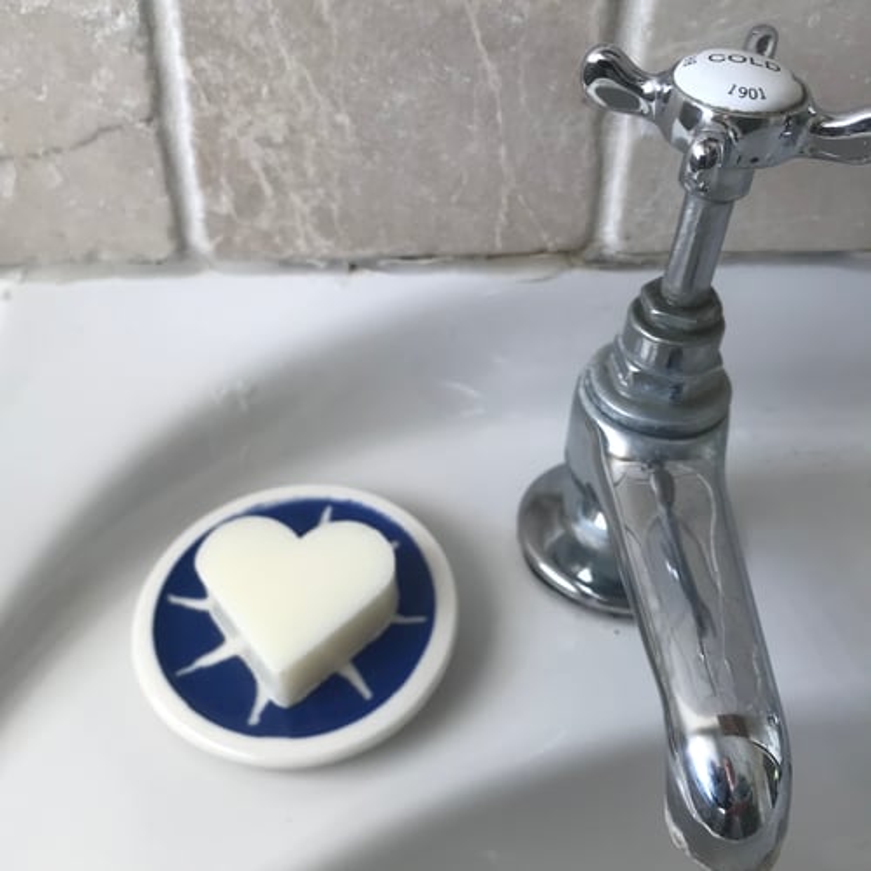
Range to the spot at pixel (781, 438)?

58.2 cm.

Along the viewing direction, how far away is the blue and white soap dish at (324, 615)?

48.9 cm.

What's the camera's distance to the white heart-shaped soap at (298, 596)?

49.3 cm.

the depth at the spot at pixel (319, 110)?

52.1 cm.

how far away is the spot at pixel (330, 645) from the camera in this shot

48.9 cm.

